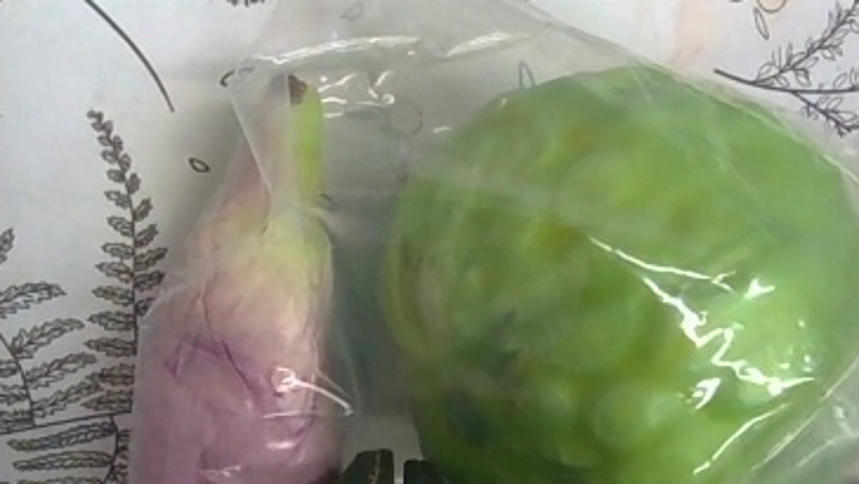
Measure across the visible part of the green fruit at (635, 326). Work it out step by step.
Actual size ≈ 6.3 cm
Opposite edges: (388, 269), (843, 375)
Size in the image = √((843 - 388)² + (375 - 269)²) = 467 px
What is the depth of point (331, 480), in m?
0.130
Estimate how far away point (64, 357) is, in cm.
14.4
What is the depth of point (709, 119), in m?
0.120
